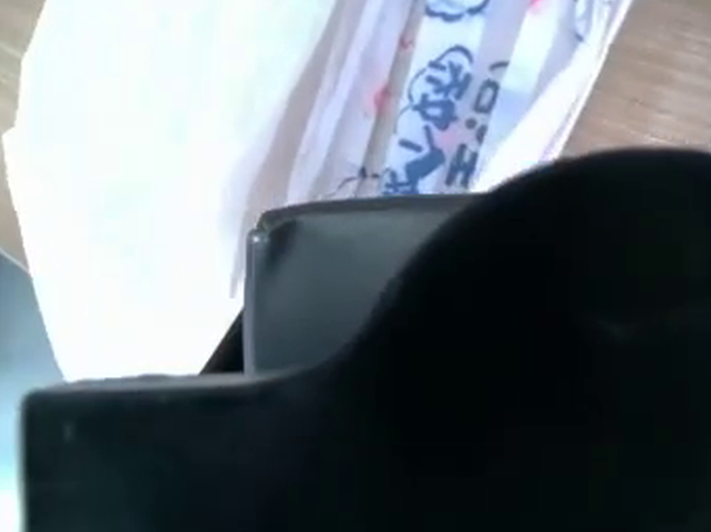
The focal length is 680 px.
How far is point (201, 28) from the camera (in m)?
0.288
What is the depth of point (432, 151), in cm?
34.0
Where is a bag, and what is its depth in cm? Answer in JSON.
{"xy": [303, 57], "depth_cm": 35.3}
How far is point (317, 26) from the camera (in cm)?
35.4
